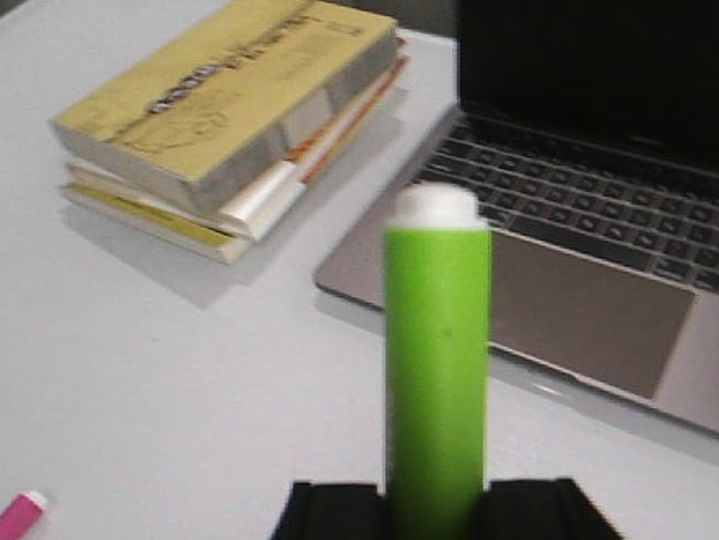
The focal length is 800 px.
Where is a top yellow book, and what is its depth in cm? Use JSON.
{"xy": [215, 108], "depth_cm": 53.6}
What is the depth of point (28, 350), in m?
0.498
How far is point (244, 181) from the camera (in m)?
0.520
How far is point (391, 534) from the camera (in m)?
0.111
